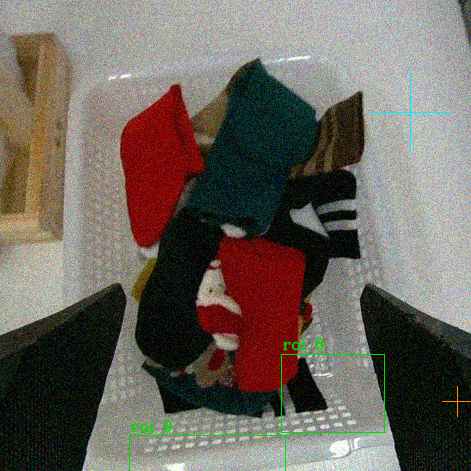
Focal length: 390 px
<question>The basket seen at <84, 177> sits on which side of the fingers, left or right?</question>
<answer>Left.</answer>
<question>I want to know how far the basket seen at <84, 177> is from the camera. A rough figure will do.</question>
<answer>34 centimeters.</answer>
